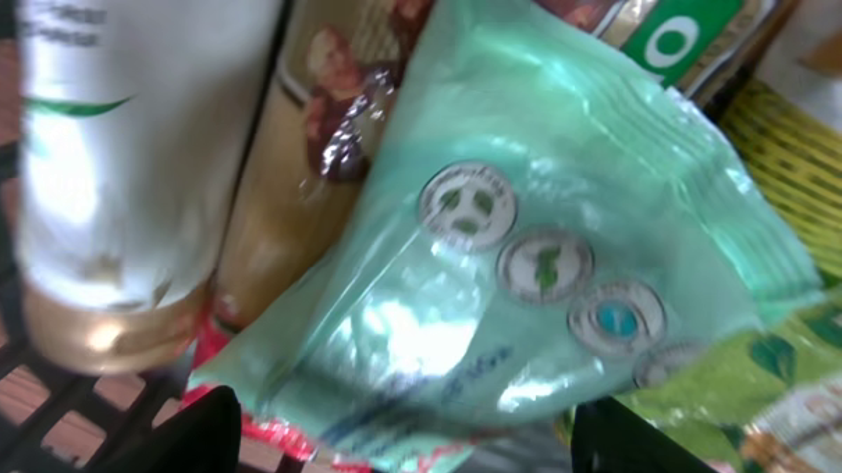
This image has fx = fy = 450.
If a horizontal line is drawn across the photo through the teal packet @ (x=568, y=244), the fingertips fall below it.
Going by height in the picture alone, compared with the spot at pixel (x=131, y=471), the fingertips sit higher.
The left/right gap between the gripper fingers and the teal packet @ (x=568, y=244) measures 1 inch to the right.
